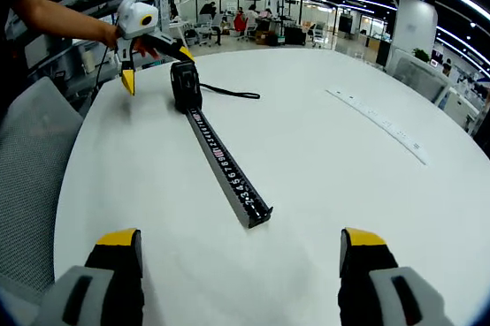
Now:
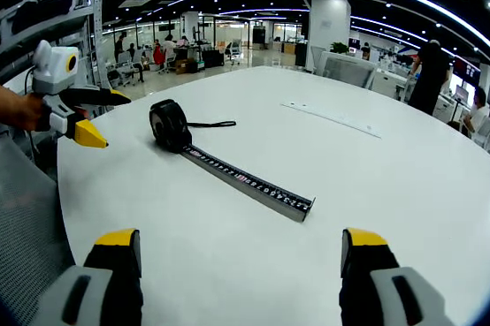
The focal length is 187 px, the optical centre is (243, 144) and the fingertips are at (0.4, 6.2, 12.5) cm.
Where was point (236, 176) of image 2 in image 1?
[215, 150]
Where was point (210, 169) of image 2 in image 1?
[200, 136]
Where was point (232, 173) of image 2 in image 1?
[213, 145]
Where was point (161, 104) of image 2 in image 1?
[178, 63]
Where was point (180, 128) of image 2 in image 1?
[190, 89]
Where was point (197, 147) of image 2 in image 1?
[202, 112]
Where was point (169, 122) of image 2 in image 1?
[179, 81]
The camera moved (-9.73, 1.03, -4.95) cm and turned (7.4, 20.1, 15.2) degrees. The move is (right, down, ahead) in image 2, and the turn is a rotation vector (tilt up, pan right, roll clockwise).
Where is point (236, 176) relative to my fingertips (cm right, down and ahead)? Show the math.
In image 1: (215, 150)
Lens distortion: small
With the camera's turn undone = (215, 150) rotated by (-7.4, -20.1, -15.2) degrees = (147, 194)
Parallax in x = 147 - 236 = -89 px
Pixels from centre = 147 - 243 = -96 px
Depth = (focal length * move right - pixels from centre * move ahead) / parallax = (187 * (-9.73) - (-96) * (-4.95)) / (-89) = (-1819.51 - 475.2) / (-89) = -2294.71 / (-89) = 25.8 cm
Right of the camera = (x - centre x) * depth / focal length = (236 - 243) * 25.8 / 187 = -1.0 cm
Down from the camera = (y - centre y) * depth / focal length = (176 - 144) * 25.8 / 187 = 4.4 cm
From the fingertips = (right, down, depth) - fingertips = (-1.0, 4.4, 25.8) - (0.4, 6.2, 12.5) = (-1.4, -1.8, 13.3) cm
Is that point where the fingertips would close? no
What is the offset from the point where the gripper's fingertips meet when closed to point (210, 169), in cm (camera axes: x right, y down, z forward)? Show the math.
In image 1: (200, 136)
Lens distortion: small
With the camera's turn undone = (200, 136) rotated by (-7.4, -20.1, -15.2) degrees = (124, 184)
Parallax in x = 124 - 210 = -86 px
Pixels from centre = 124 - 243 = -119 px
Depth = (focal length * move right - pixels from centre * move ahead) / parallax = (187 * (-9.73) - (-119) * (-4.95)) / (-86) = (-1819.51 - 589.05) / (-86) = -2408.56 / (-86) = 28.0 cm
Right of the camera = (x - centre x) * depth / focal length = (210 - 243) * 28.0 / 187 = -4.9 cm
Down from the camera = (y - centre y) * depth / focal length = (169 - 144) * 28.0 / 187 = 3.7 cm
From the fingertips = (right, down, depth) - fingertips = (-4.9, 3.7, 28.0) - (0.4, 6.2, 12.5) = (-5.3, -2.5, 15.5) cm
Is that point where the fingertips would close? no
